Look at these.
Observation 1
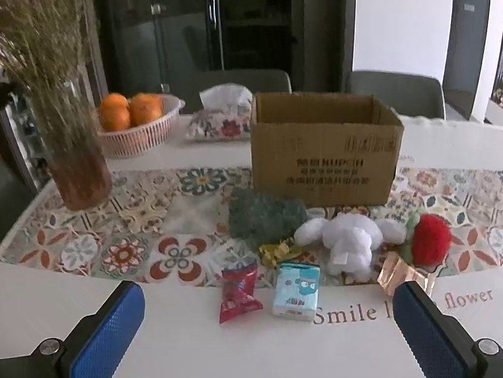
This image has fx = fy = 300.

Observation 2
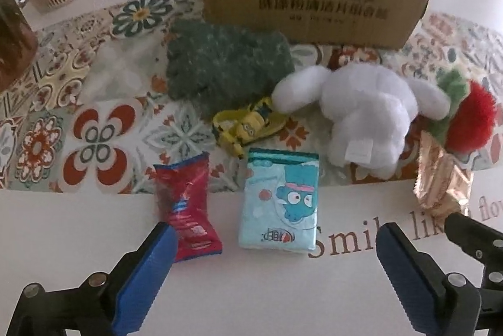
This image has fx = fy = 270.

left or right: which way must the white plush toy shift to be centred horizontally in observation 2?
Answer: Left
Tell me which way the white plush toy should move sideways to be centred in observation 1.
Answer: Left
